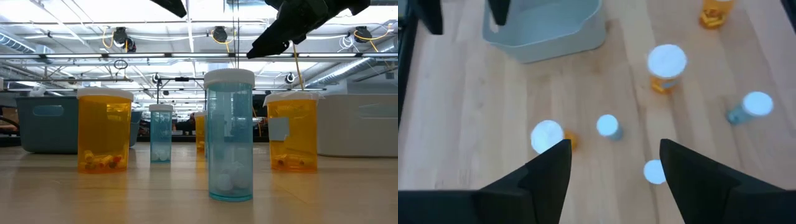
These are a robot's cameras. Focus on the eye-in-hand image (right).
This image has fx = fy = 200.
Q1. Before grasping the small white-capped bottle at (654, 172), what lateral and vertical alignment move is needed?
A1. 5.1 cm right, 8.1 cm down

Q2. After going 5 cm forward, am I still short of the small white-capped bottle at (654, 172)? Answer yes or no.
A2. yes

